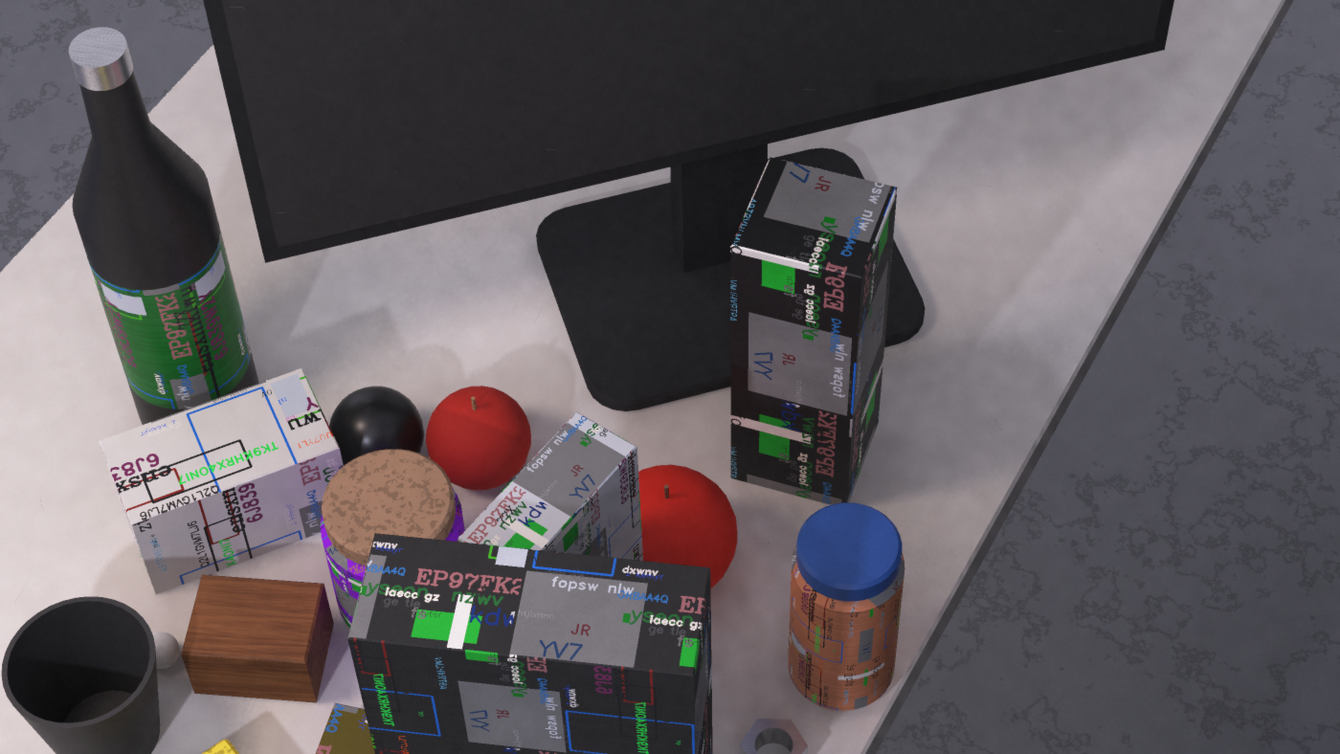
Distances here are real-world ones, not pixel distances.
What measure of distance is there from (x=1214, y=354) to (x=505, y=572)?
52.22 inches

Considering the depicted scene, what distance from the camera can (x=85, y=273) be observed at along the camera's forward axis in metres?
1.54

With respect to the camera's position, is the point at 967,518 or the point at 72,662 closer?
the point at 72,662

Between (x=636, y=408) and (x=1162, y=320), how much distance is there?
1.02 meters

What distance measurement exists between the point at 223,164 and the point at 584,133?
33.3cm

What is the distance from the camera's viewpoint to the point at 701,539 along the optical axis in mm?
1329

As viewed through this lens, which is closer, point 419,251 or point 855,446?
point 855,446

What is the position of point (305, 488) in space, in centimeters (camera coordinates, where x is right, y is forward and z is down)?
(-21.0, 137.5, 6.4)

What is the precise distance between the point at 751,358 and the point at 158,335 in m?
0.34

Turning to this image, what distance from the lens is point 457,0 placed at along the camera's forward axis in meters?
1.27

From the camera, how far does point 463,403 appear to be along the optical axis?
1.40 metres

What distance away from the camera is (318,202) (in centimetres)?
135.8

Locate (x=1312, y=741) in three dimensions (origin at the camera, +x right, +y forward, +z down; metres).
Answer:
(0.553, 2.053, 0.314)

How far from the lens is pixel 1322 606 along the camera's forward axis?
7.010 feet

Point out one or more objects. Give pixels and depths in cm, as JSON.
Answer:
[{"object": "box", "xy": [224, 478], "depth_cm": 134.8}, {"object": "monitor", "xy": [607, 108], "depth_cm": 136.9}]

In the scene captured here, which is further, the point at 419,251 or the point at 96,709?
the point at 419,251

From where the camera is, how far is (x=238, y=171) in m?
1.59

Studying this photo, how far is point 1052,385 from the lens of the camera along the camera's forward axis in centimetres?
147.0
